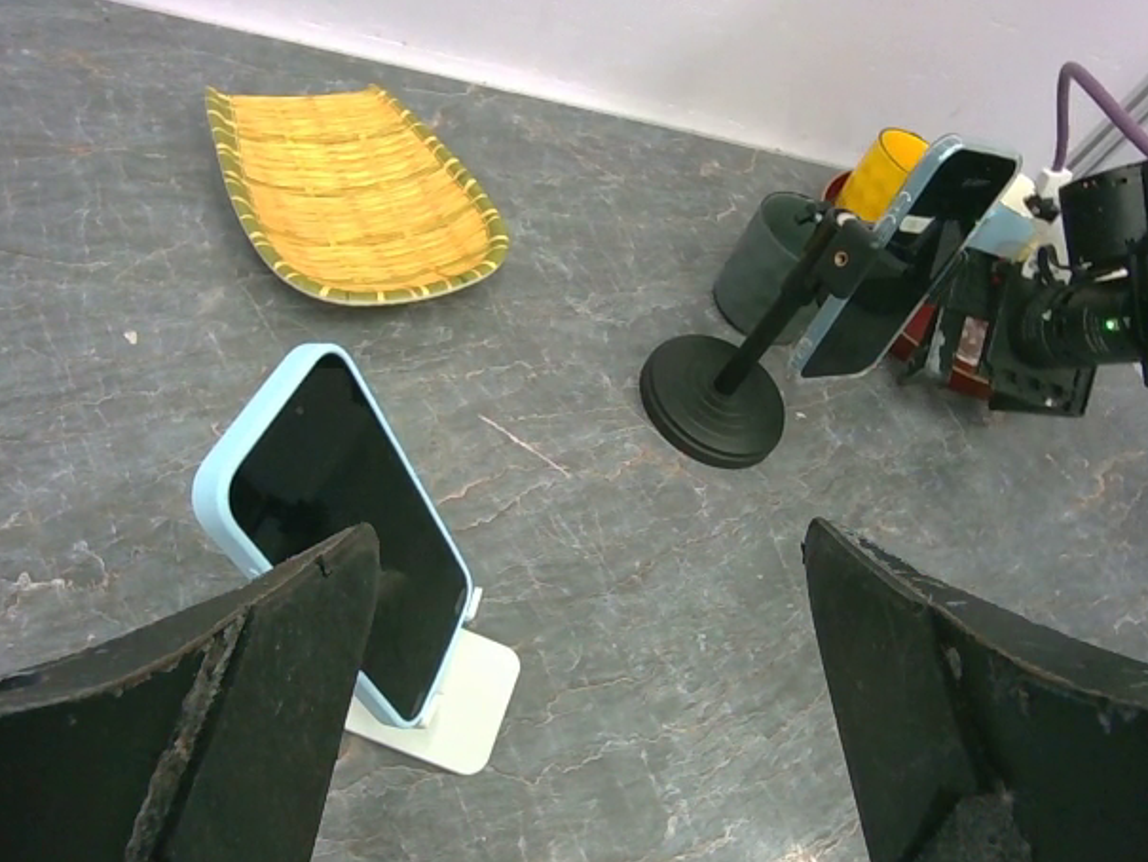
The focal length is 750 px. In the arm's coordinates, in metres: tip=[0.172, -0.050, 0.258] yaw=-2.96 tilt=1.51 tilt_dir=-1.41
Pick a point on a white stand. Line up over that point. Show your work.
White stand: at (456, 739)
Spot straight below the gripper: (407, 791)
Gap right in the picture ≈ 0.019 m
Gap up in the picture ≈ 0.023 m
Picture right, in the arm's axes = (cos(yaw), sin(yaw)) = (cos(-2.96), sin(-2.96)) = (-0.984, -0.181)
Picture up, in the arm's axes = (-sin(yaw), cos(yaw)) = (0.181, -0.984)
Move = gap right × picture right + gap up × picture up = 0.019 × (-0.984, -0.181) + 0.023 × (0.181, -0.984) = (-0.015, -0.026) m
Goal = tip + move = (0.172, -0.050) + (-0.015, -0.026) = (0.157, -0.076) m
Distance to move = √((-0.015)² + (-0.026)²) = 0.030 m
Already lined up (within 0.02 m)? 0.030 ≥ 0.02, so no
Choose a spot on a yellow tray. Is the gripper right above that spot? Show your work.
Yellow tray: at (357, 207)
Spot straight below the gripper: (407, 791)
Gap right in the picture ≈ -0.091 m
Gap up in the picture ≈ 0.370 m
Picture right, in the arm's axes = (cos(yaw), sin(yaw)) = (cos(-2.96), sin(-2.96)) = (-0.984, -0.181)
Picture up, in the arm's axes = (-sin(yaw), cos(yaw)) = (0.181, -0.984)
Move = gap right × picture right + gap up × picture up = -0.091 × (-0.984, -0.181) + 0.370 × (0.181, -0.984) = (0.157, -0.348) m
Goal = tip + move = (0.172, -0.050) + (0.157, -0.348) = (0.329, -0.398) m
Distance to move = √(0.157² + (-0.348)²) = 0.382 m
Lined up (within 0.02 m)? 0.382 ≥ 0.02, so no
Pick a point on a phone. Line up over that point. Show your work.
Phone: at (957, 183)
Spot straight below the gripper: (407, 791)
Gap right in the picture ≈ 0.198 m
Gap up in the picture ≈ 0.245 m
Picture right, in the arm's axes = (cos(yaw), sin(yaw)) = (cos(-2.96), sin(-2.96)) = (-0.984, -0.181)
Picture up, in the arm's axes = (-sin(yaw), cos(yaw)) = (0.181, -0.984)
Move = gap right × picture right + gap up × picture up = 0.198 × (-0.984, -0.181) + 0.245 × (0.181, -0.984) = (-0.150, -0.277) m
Goal = tip + move = (0.172, -0.050) + (-0.150, -0.277) = (0.022, -0.327) m
Distance to move = √((-0.150)² + (-0.277)²) = 0.315 m
Already lined up (within 0.02 m)? 0.315 ≥ 0.02, so no
